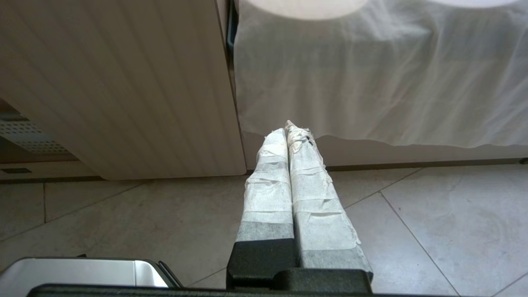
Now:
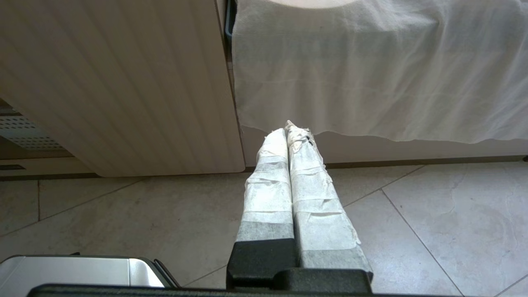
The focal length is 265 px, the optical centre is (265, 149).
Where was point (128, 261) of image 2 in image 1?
[134, 263]
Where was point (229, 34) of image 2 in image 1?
[231, 43]
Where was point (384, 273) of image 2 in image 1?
[383, 274]
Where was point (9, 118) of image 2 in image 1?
[17, 123]
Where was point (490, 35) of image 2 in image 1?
[484, 44]
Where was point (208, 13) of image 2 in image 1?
[211, 25]
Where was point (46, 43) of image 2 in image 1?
[55, 54]
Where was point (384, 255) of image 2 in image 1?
[383, 257]
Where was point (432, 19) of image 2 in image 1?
[427, 29]
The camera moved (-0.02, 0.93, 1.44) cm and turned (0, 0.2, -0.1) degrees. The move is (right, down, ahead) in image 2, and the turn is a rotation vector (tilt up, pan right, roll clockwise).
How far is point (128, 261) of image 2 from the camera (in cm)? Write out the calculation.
In image 1: (134, 263)
Lens distortion: small
Corrected for the turn = (134, 263) rotated by (0, -0.2, 0.1) degrees = (133, 263)
Disparity in x = 133 - 128 = 5 px, too small to triangulate
Depth by eye ≈ 42.8 cm
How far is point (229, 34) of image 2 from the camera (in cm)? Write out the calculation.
In image 1: (231, 43)
Lens distortion: small
Corrected for the turn = (231, 43) rotated by (0, -0.2, 0.1) degrees = (230, 43)
Disparity in y = 43 - 34 = 9 px, too small to triangulate
Depth by eye ≈ 40.0 cm
